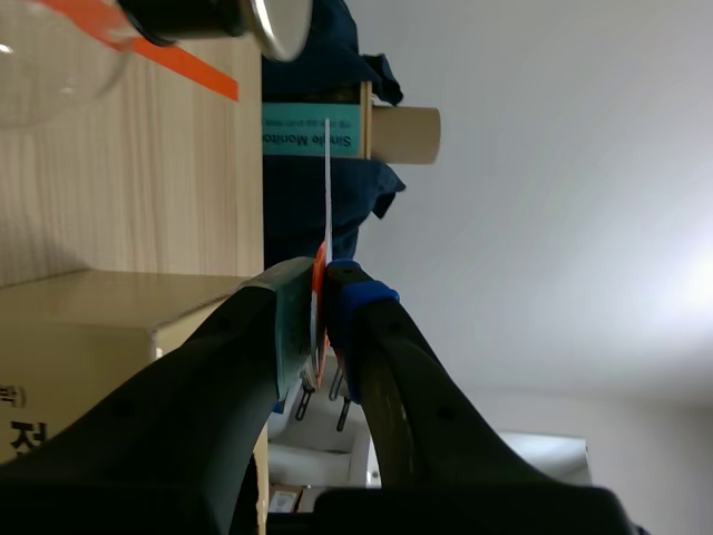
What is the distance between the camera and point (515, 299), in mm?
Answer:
1643 mm
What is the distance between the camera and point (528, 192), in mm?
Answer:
1200 mm
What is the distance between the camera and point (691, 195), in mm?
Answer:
1117 mm
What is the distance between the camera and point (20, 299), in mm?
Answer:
186 mm
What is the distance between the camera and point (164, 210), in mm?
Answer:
337 mm
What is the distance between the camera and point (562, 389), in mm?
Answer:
2247 mm
